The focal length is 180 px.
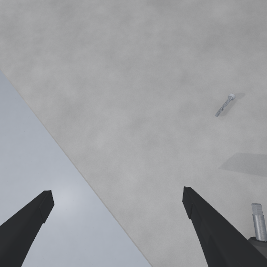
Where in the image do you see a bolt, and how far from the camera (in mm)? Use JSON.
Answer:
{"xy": [229, 99], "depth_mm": 212}

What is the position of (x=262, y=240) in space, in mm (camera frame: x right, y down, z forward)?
(119, 98, 161)

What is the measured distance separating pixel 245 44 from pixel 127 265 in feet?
3.713

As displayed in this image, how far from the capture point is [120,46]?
0.255 m

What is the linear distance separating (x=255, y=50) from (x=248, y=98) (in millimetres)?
71

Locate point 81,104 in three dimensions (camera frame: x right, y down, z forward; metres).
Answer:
(-0.071, -0.040, 0.237)

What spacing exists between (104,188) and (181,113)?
0.131 m

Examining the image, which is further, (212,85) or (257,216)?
(212,85)

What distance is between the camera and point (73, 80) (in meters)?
0.248

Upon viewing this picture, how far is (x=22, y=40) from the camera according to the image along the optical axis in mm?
277

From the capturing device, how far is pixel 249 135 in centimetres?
20.4

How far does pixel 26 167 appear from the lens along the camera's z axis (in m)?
1.169

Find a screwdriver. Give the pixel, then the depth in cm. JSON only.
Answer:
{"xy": [259, 229], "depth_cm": 16.4}

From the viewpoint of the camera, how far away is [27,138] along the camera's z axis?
4.023 ft

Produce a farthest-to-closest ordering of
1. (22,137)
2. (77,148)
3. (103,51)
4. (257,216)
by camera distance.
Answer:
1. (22,137)
2. (103,51)
3. (77,148)
4. (257,216)

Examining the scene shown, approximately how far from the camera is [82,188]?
1.097m

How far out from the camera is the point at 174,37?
0.249 meters

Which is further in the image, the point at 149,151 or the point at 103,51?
the point at 103,51

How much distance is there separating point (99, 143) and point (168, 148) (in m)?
0.086
